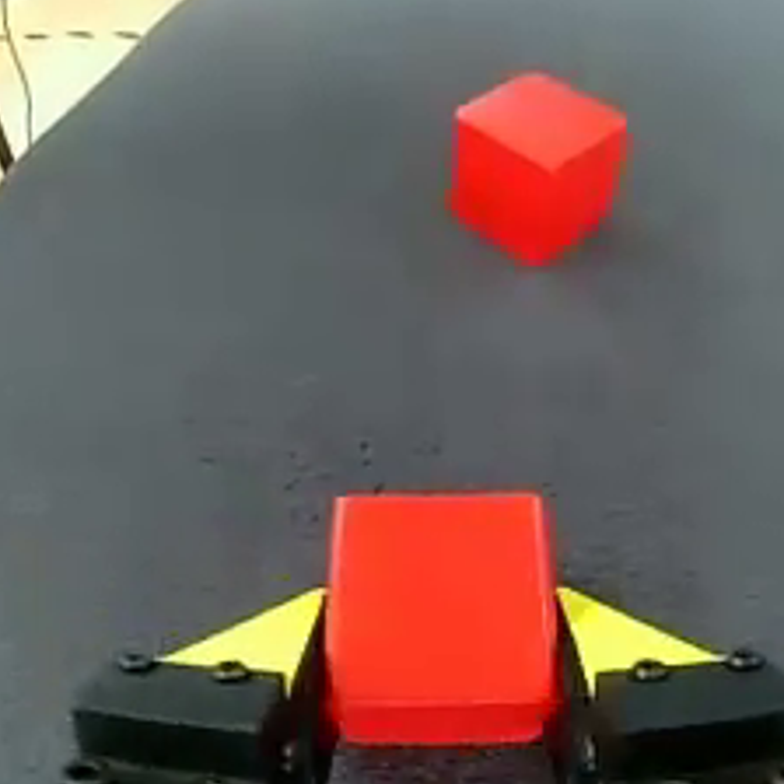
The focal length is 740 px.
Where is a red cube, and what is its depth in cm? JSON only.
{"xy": [533, 145], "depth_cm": 15.5}
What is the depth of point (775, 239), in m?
0.18
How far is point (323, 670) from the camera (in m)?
0.09
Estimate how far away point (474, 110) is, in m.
0.16
